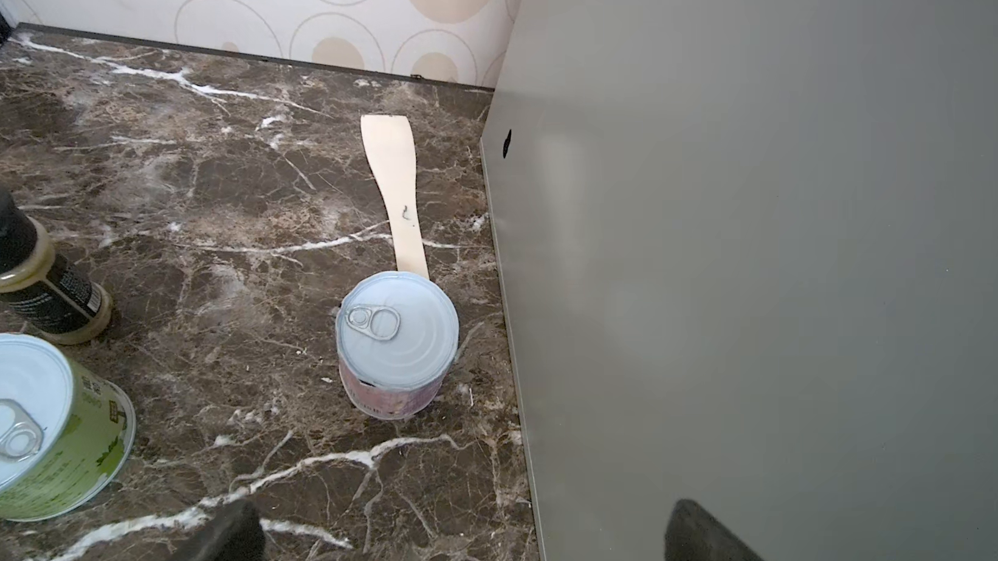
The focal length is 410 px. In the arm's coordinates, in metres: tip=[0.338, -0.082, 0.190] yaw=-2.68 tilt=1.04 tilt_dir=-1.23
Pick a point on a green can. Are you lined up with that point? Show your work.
Green can: pixel (8, 427)
Spot straight below the gripper: (397, 553)
Error right in the picture ≈ -0.185 m
Error up in the picture ≈ 0.046 m
Picture right, in the arm's axes = (cos(yaw), sin(yaw)) = (cos(-2.68), sin(-2.68)) = (-0.895, -0.445)
Picture up, in the arm's axes = (-sin(yaw), cos(yaw)) = (0.445, -0.895)
Move = error right × picture right + error up × picture up = -0.185 × (-0.895, -0.445) + 0.046 × (0.445, -0.895) = (0.186, 0.041) m
Target = tip + move = (0.338, -0.082) + (0.186, 0.041) = (0.524, -0.041) m
Length of the move = √(0.186² + 0.041²) = 0.190 m
Lined up (within 0.02 m)? 0.190 ≥ 0.02, so no
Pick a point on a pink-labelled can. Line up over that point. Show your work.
Pink-labelled can: pixel (397, 324)
Spot straight below the gripper: (397, 553)
Error right in the picture ≈ -0.014 m
Error up in the picture ≈ 0.112 m
Picture right, in the arm's axes = (cos(yaw), sin(yaw)) = (cos(-2.68), sin(-2.68)) = (-0.895, -0.445)
Picture up, in the arm's axes = (-sin(yaw), cos(yaw)) = (0.445, -0.895)
Move = error right × picture right + error up × picture up = -0.014 × (-0.895, -0.445) + 0.112 × (0.445, -0.895) = (0.062, -0.094) m
Target = tip + move = (0.338, -0.082) + (0.062, -0.094) = (0.400, -0.176) m
Length of the move = √(0.062² + (-0.094)²) = 0.113 m
Lined up already (within 0.02 m)? 0.113 ≥ 0.02, so no
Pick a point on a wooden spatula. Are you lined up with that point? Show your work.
Wooden spatula: pixel (389, 144)
Spot straight below the gripper: (397, 553)
Error right in the picture ≈ -0.033 m
Error up in the picture ≈ 0.322 m
Picture right, in the arm's axes = (cos(yaw), sin(yaw)) = (cos(-2.68), sin(-2.68)) = (-0.895, -0.445)
Picture up, in the arm's axes = (-sin(yaw), cos(yaw)) = (0.445, -0.895)
Move = error right × picture right + error up × picture up = -0.033 × (-0.895, -0.445) + 0.322 × (0.445, -0.895) = (0.173, -0.274) m
Target = tip + move = (0.338, -0.082) + (0.173, -0.274) = (0.511, -0.356) m
Length of the move = √(0.173² + (-0.274)²) = 0.324 m
Lined up (within 0.02 m)? 0.324 ≥ 0.02, so no
